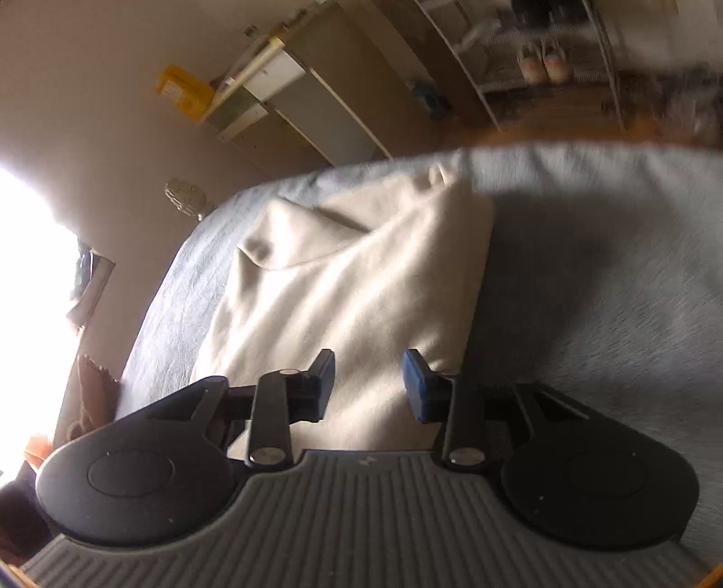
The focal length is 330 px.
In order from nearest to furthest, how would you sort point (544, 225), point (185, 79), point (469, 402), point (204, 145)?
point (469, 402), point (544, 225), point (185, 79), point (204, 145)

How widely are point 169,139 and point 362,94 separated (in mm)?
909

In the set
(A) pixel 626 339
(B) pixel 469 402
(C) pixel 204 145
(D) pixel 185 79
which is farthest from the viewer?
(C) pixel 204 145

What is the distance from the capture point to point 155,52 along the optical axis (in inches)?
42.68

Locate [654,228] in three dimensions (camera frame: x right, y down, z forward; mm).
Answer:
(146, -24, 123)

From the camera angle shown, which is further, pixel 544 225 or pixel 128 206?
pixel 128 206

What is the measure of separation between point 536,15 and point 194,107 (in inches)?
50.30

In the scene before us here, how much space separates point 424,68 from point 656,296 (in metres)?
1.22

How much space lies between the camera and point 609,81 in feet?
2.09

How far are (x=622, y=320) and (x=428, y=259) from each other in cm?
9.7

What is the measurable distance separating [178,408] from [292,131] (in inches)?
66.78

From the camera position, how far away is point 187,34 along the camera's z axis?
114.9 cm

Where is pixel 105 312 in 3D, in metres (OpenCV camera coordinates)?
(-1.179, 0.163, 1.183)

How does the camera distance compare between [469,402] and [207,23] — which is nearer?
[469,402]

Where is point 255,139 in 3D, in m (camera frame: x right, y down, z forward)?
(-0.532, -0.650, 1.457)

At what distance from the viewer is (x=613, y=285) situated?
129mm

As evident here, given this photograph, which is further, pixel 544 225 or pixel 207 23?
pixel 207 23

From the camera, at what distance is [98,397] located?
66.3 cm

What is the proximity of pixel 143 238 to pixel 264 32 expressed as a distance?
41.02 inches

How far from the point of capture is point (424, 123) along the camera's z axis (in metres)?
1.19

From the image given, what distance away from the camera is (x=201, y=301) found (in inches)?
19.70

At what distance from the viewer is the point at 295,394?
3.70 inches

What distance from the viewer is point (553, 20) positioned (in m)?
0.64
